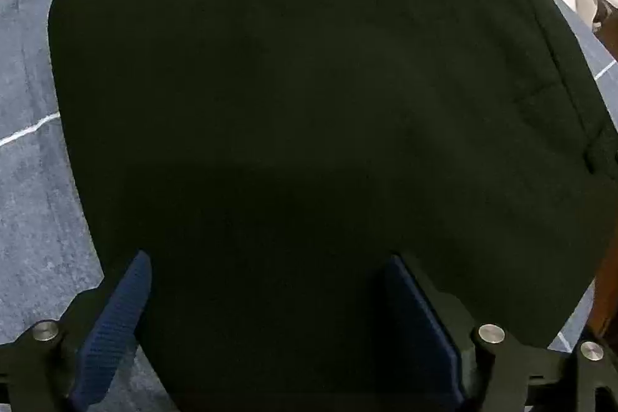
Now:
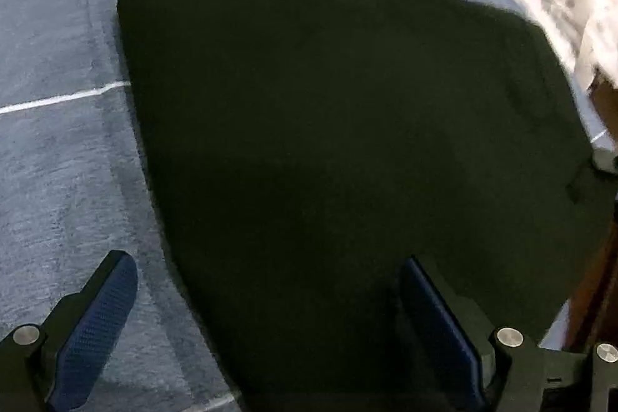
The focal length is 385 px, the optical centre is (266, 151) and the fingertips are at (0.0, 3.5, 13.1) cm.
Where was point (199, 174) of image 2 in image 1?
[123, 194]
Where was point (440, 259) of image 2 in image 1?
[424, 252]
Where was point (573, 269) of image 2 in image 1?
[595, 247]
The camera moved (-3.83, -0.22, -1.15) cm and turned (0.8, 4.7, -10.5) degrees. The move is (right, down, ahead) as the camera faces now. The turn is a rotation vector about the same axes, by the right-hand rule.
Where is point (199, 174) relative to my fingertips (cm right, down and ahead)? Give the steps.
In image 1: (123, 194)
Lens distortion: small
Corrected for the turn = (123, 194) rotated by (-0.8, -4.7, 10.5) degrees = (80, 170)
Parallax in x = 80 - 199 = -119 px
Pixels from centre = 80 - 266 = -186 px
Depth = (focal length × move right - pixels from centre × move ahead) / parallax = (385 × (-3.83) - (-186) × (-1.15)) / (-119) = (-1474.55 - 213.9) / (-119) = -1688.45 / (-119) = 14.2 cm
Right of the camera = (x - centre x) × depth / focal length = (199 - 266) × 14.2 / 385 = -2.5 cm
Down from the camera = (y - centre y) × depth / focal length = (174 - 151) × 14.2 / 385 = 0.8 cm
Offset = (right, down, depth) - fingertips = (-2.5, 0.8, 14.2) - (0.0, 3.5, 13.1) = (-2.5, -2.7, 1.1) cm
Between the fingers? no
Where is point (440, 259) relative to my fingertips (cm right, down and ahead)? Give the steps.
In image 1: (424, 252)
Lens distortion: too large to triangulate
Depth ≈ 14.1 cm
Right of the camera ≈ 7.1 cm
Down from the camera ≈ 4.4 cm
Offset = (right, down, depth) - fingertips = (7.1, 4.4, 14.1) - (0.0, 3.5, 13.1) = (7.1, 0.9, 1.0) cm
Between the fingers? no
